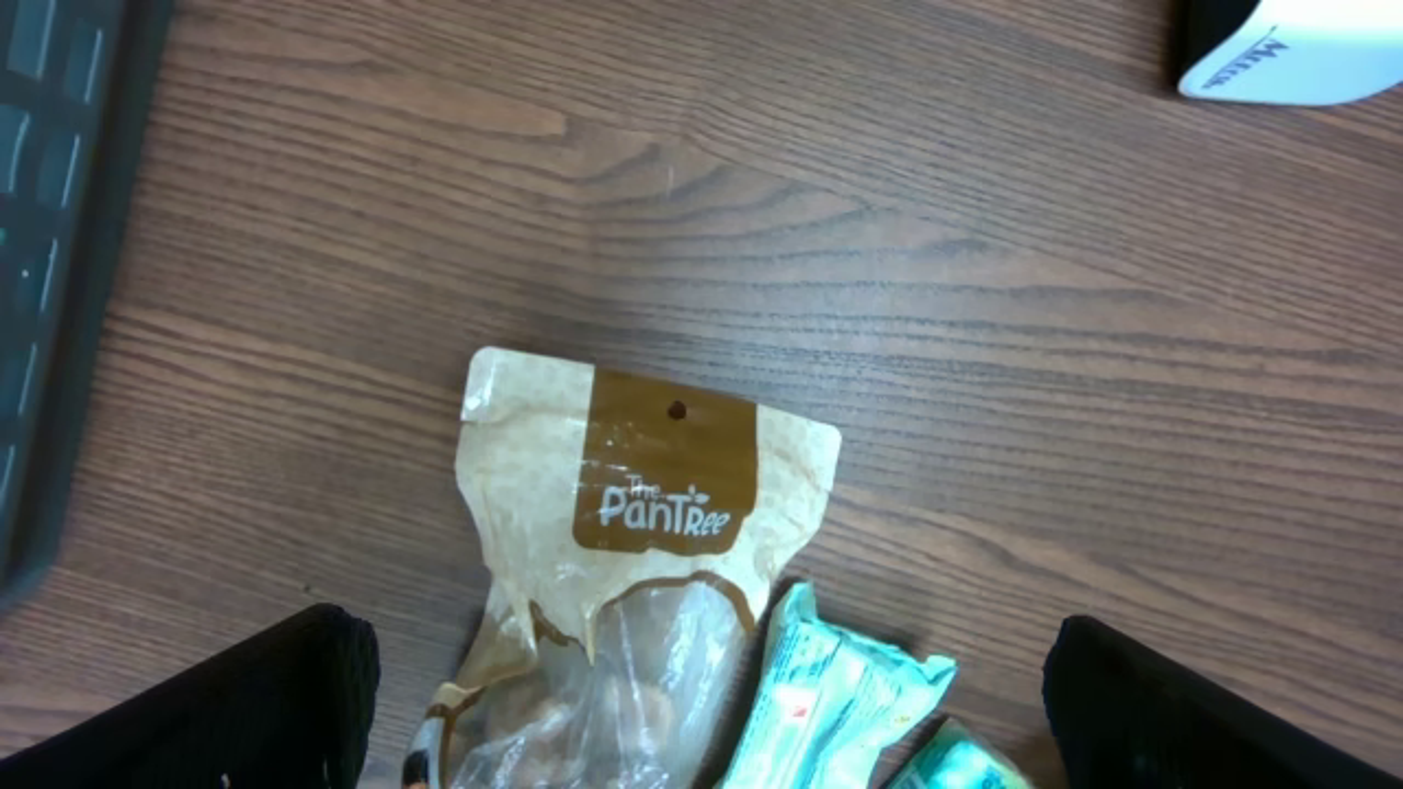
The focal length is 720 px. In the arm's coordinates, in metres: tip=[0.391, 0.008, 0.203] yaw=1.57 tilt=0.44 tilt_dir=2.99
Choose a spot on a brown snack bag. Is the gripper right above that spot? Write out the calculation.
Brown snack bag: pixel (645, 485)
Going straight down, the gripper lands at: (668, 483)
Offset right in the image ≈ -0.008 m
Offset up in the image ≈ -0.001 m
Image right, in the arm's axes = (cos(yaw), sin(yaw)) = (cos(1.57), sin(1.57)) = (0.001, 1.000)
Image up, in the arm's axes = (-sin(yaw), cos(yaw)) = (-1.000, 0.001)
Move = offset right × image right + offset up × image up = -0.008 × (0.001, 1.000) + (-0.001) × (-1.000, 0.001) = (0.001, -0.008) m
Goal = tip + move = (0.391, 0.008) + (0.001, -0.008) = (0.392, 0.000) m
Length of the move = √(0.001² + (-0.008)²) = 0.008 m
Lined up (within 0.02 m)? 0.008 < 0.02, so yes
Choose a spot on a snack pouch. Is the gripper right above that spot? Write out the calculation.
Snack pouch: pixel (845, 693)
Going straight down, the gripper lands at: (668, 483)
Offset right in the image ≈ 0.071 m
Offset up in the image ≈ -0.085 m
Image right, in the arm's axes = (cos(yaw), sin(yaw)) = (cos(1.57), sin(1.57)) = (0.001, 1.000)
Image up, in the arm's axes = (-sin(yaw), cos(yaw)) = (-1.000, 0.001)
Move = offset right × image right + offset up × image up = 0.071 × (0.001, 1.000) + (-0.085) × (-1.000, 0.001) = (0.085, 0.071) m
Goal = tip + move = (0.391, 0.008) + (0.085, 0.071) = (0.476, 0.079) m
Length of the move = √(0.085² + 0.071²) = 0.111 m
Lined up (within 0.02 m)? 0.111 ≥ 0.02, so no
